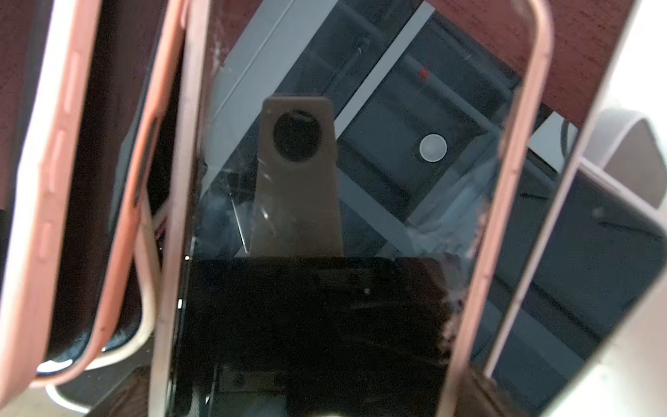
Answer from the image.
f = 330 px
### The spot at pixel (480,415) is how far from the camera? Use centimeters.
About 8.3 cm

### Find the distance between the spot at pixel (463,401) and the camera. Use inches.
About 3.6 in

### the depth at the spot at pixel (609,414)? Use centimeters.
About 15.2 cm

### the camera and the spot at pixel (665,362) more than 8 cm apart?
Yes

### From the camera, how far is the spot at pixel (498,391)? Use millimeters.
About 86 mm

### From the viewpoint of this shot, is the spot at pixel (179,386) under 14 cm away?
Yes

